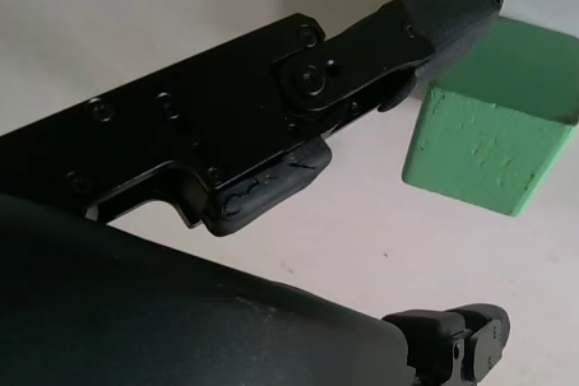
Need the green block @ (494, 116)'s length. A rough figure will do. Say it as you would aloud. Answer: Sixty-six millimetres
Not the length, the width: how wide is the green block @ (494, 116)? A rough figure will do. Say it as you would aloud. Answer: Forty-six millimetres
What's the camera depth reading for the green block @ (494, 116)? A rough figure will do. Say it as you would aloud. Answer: One hundred fifty-eight millimetres
